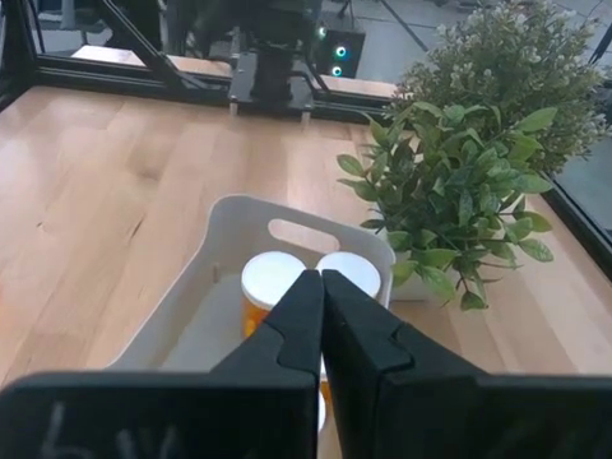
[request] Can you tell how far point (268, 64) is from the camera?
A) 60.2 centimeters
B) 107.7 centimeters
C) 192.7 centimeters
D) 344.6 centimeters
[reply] A) 60.2 centimeters
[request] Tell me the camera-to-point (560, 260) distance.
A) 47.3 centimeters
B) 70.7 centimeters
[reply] A) 47.3 centimeters
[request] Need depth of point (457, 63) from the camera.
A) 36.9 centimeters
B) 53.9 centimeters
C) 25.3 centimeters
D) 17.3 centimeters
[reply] A) 36.9 centimeters
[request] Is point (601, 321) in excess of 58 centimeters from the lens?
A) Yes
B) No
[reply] B) No
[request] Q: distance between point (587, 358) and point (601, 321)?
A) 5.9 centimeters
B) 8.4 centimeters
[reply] A) 5.9 centimeters
